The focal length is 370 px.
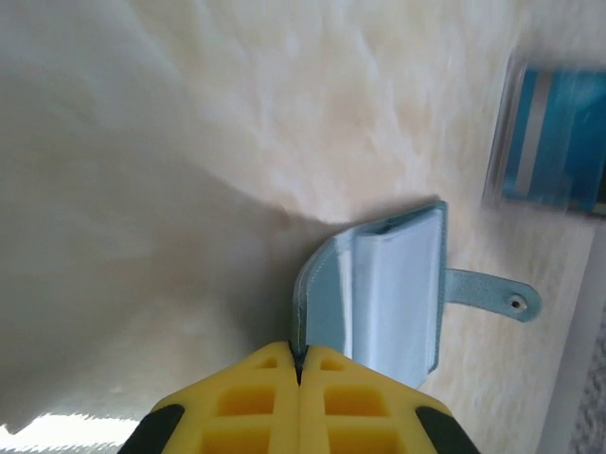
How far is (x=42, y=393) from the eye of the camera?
84mm

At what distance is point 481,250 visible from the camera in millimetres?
271

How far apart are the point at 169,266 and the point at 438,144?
0.157 meters

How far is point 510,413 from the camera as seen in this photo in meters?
0.431

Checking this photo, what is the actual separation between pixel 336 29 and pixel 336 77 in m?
0.016

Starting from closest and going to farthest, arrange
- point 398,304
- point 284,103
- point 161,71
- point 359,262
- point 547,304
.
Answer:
point 161,71, point 284,103, point 359,262, point 398,304, point 547,304

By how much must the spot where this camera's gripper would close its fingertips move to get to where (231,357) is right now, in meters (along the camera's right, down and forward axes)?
(-0.022, 0.007, 0.027)

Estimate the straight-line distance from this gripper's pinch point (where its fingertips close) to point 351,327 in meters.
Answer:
0.061

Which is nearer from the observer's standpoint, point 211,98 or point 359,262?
point 211,98

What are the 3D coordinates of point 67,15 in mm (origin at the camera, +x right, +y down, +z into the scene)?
(-47, -44, 76)

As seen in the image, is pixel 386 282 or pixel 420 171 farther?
pixel 420 171

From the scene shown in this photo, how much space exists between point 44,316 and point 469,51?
23.1 cm

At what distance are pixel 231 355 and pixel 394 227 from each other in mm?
88

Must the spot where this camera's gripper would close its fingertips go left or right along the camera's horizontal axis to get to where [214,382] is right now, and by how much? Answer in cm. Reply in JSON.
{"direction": "left", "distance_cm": 1.6}

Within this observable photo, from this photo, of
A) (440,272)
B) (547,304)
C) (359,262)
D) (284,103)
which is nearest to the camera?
(284,103)

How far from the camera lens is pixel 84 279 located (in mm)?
86

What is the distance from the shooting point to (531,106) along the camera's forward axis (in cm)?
24.8

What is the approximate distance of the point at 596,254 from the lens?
69.7cm

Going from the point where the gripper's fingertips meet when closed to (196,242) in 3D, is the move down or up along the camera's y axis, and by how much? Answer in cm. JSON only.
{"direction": "up", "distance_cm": 3.1}

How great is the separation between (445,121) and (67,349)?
19.6cm

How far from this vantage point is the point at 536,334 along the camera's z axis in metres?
0.463

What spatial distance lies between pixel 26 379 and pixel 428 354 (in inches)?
7.32

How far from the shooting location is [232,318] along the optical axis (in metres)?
0.119

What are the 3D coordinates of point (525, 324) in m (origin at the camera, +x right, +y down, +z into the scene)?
(0.256, 0.106, 0.412)

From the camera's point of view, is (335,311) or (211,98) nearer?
(211,98)

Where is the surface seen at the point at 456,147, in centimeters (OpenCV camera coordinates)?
(9.3, -4.8, 21.5)

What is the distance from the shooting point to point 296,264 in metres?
0.136
